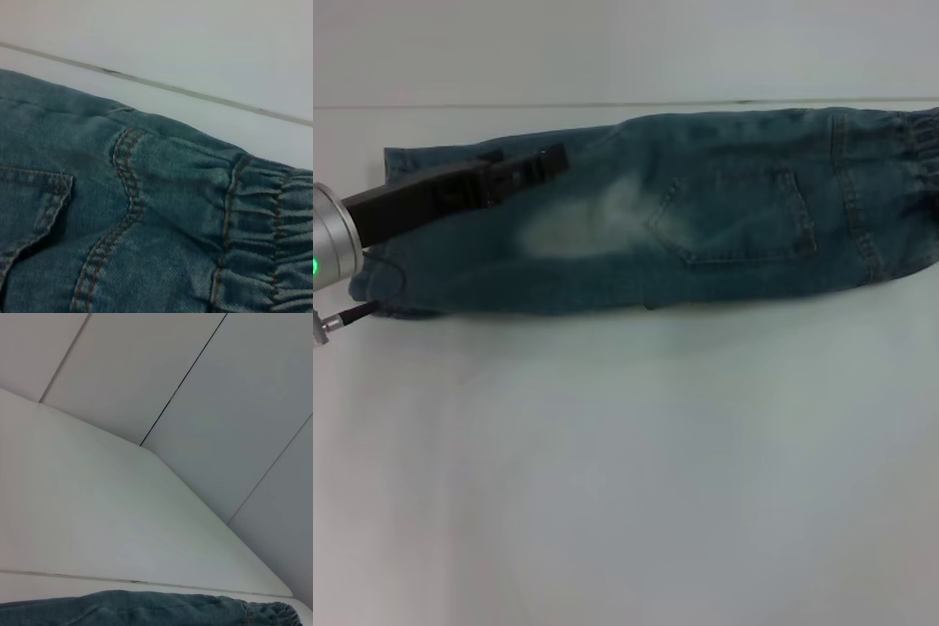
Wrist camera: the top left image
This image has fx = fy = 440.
how much further is the spot at pixel (225,46) than the spot at pixel (37,212) from the cam
Depth difference is 3.7 inches.

how much further is the spot at pixel (2,171) than the spot at pixel (116,294) from the cam
Depth difference is 2.6 inches.

how much further is the spot at pixel (292,91) than the spot at pixel (92,108) from the cam
Depth difference is 2.2 inches.

From this vantage point, how far off is the spot at pixel (193,189)?
It's 8.5 inches away.

The spot at pixel (116,294) to the spot at pixel (37,212), how far?
Roughly 3.0 inches.

